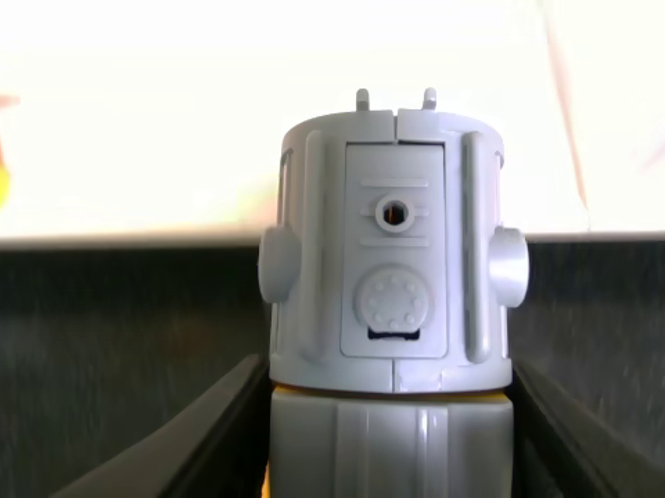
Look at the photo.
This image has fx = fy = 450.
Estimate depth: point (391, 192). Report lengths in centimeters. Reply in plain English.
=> Roughly 7.6 centimeters from the viewpoint.
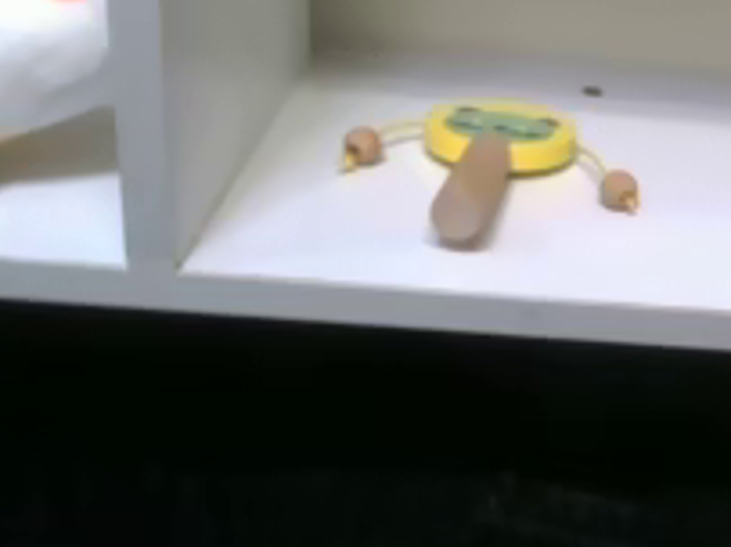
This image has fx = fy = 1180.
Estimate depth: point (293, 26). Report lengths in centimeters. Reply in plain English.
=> Roughly 42.2 centimeters from the viewpoint.
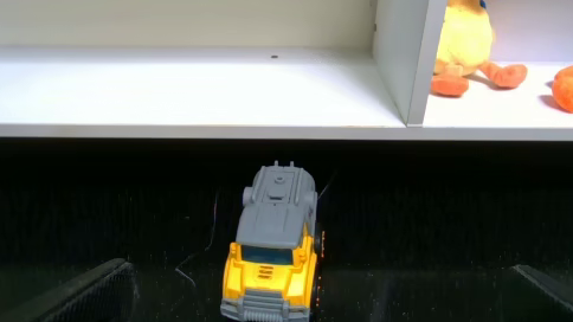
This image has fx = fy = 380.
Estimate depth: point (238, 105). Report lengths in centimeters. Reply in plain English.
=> Roughly 32.3 centimeters from the viewpoint.
